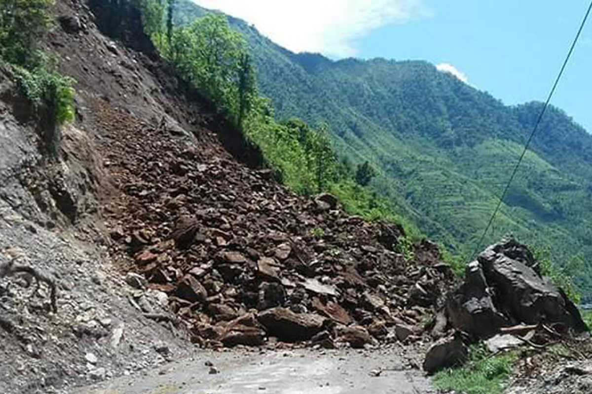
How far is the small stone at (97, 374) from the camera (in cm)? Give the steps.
Edge pixels: (88, 373), (106, 373)
Actual size: about 36.6 cm
Size in the image = 106 - 88 = 18 px
Focal length: about 690 px
Depth = focal length * actual size / size in the image = 690 * 36.6 / 18 = 1403.0 cm
